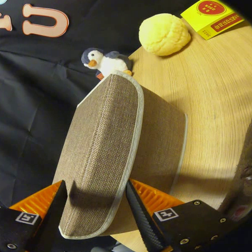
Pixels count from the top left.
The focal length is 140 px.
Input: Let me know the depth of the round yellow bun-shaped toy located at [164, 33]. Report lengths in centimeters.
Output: ~28.3 cm
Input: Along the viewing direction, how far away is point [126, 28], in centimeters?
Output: ~52.1 cm
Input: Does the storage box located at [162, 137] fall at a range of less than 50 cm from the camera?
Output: Yes
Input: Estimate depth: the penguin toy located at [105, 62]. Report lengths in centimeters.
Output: ~50.6 cm
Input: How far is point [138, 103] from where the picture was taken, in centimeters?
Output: ~16.2 cm
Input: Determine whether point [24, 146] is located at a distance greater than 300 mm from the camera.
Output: Yes
